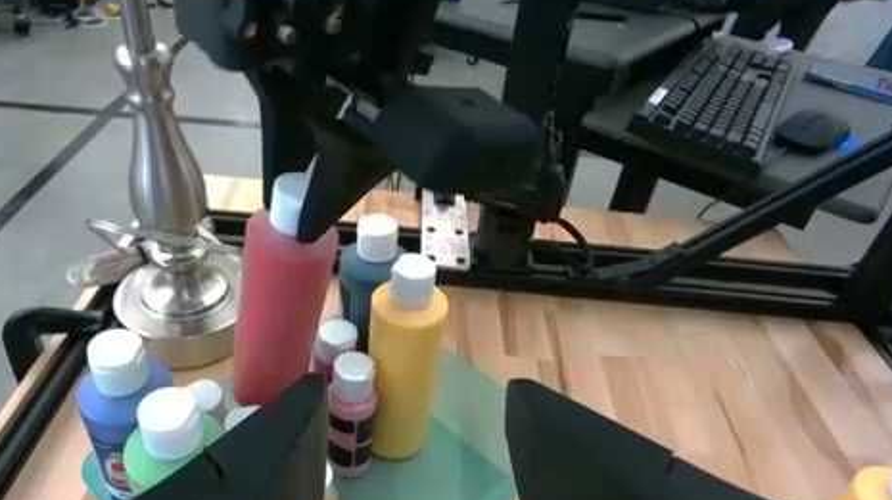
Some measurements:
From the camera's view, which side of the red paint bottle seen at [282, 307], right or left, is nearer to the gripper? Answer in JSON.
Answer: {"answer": "right"}
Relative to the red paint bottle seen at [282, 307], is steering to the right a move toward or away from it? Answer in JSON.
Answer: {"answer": "away from"}
